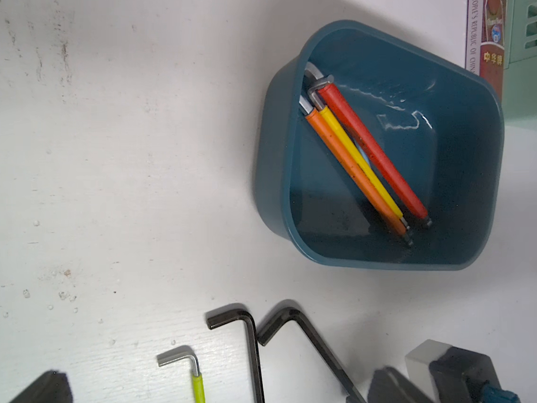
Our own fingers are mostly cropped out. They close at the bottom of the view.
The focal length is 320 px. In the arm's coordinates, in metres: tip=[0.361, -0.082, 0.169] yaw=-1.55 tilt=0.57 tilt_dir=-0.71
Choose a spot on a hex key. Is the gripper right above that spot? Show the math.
Hex key: pixel (232, 315)
Going straight down, the gripper lands at: (139, 263)
Offset right in the picture: about 0.076 m
Offset up in the picture: about -0.050 m
Picture right, in the arm's axes = (cos(yaw), sin(yaw)) = (cos(-1.55), sin(-1.55)) = (0.021, -1.000)
Picture up, in the arm's axes = (-sin(yaw), cos(yaw)) = (1.000, 0.021)
Move = offset right * picture right + offset up * picture up = 0.076 * (0.021, -1.000) + (-0.050) * (1.000, 0.021) = (-0.048, -0.077) m
New position = tip + move = (0.361, -0.082) + (-0.048, -0.077) = (0.313, -0.159) m
Distance to move = sqrt((-0.048)^2 + (-0.077)^2) = 0.091 m
Lined up (within 0.02 m)? 0.091 >= 0.02, so no
